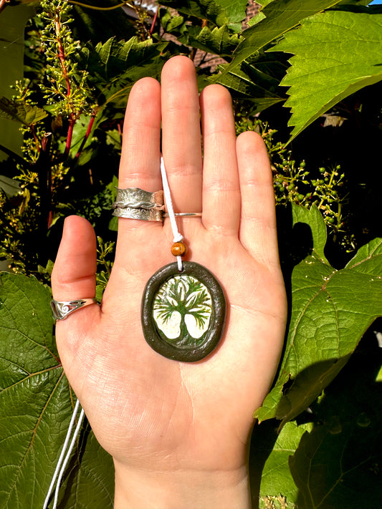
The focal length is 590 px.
What's the overall length of the hammered silver ring at (69, 307)? The longest side of the hammered silver ring at (69, 307) is approximately 2.0 cm.
Measure longest side of the silver ring at (139, 205). Measured along its longest side, the silver ring at (139, 205) is about 2.1 cm.
2 cm: is the dark green clay pendant at (183, 312) wider than that? Yes or no? Yes
Checking: how far is the dark green clay pendant at (183, 312) from my camera right now? The estimated depth of the dark green clay pendant at (183, 312) from the camera is 26.0 cm.
